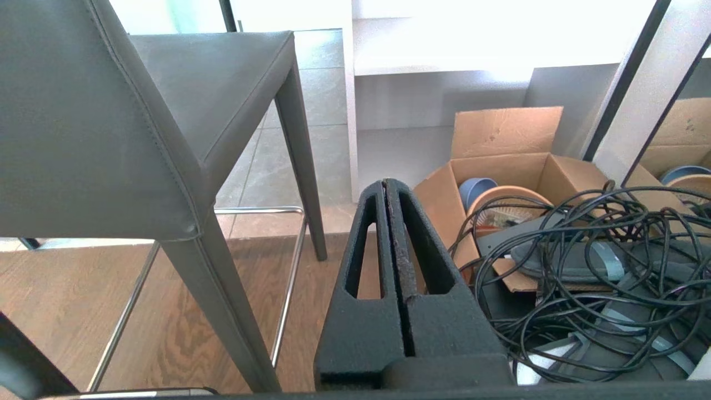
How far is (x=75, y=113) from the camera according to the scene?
0.213 m

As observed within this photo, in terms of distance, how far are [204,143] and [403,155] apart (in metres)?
0.809

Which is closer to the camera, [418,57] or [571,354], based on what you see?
[571,354]

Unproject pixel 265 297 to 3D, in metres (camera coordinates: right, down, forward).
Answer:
(-0.228, 0.235, 0.871)

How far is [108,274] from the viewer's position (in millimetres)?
937

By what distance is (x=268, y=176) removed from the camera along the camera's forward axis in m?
1.214

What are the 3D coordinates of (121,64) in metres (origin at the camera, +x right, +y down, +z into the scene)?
(-0.136, -0.078, 0.203)

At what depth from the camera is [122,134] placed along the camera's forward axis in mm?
225

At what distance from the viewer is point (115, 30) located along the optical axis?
0.647 feet

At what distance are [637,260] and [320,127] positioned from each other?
1.136m

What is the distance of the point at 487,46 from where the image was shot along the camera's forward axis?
0.768 meters

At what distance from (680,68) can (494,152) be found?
354 millimetres

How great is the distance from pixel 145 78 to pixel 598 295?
55.0 centimetres

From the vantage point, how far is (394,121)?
119.1 centimetres

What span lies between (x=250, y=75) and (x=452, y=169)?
58.2 centimetres

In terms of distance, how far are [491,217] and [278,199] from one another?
639 mm

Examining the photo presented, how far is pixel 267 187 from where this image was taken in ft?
3.854

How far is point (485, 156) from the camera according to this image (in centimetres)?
86.6

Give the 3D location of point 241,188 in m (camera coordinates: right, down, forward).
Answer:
(-0.387, -0.040, 1.175)

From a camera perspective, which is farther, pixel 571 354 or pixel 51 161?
pixel 571 354

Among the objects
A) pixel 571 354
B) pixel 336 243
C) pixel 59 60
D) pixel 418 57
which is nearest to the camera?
pixel 59 60

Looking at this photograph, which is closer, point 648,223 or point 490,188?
point 648,223

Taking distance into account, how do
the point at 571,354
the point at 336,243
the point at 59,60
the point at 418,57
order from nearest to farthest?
the point at 59,60 < the point at 571,354 < the point at 418,57 < the point at 336,243
